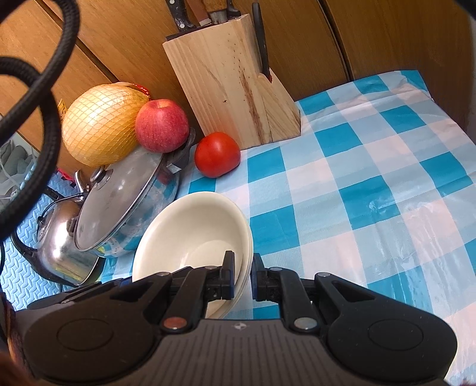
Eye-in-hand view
Do you know how wide the tomato is? 7.1 centimeters
Estimate how far the wooden knife block near (215, 62) lies from the tomato near (217, 153) in the physical scene. 13.2 centimeters
The wooden knife block is how far from the camera? 24.4 centimeters
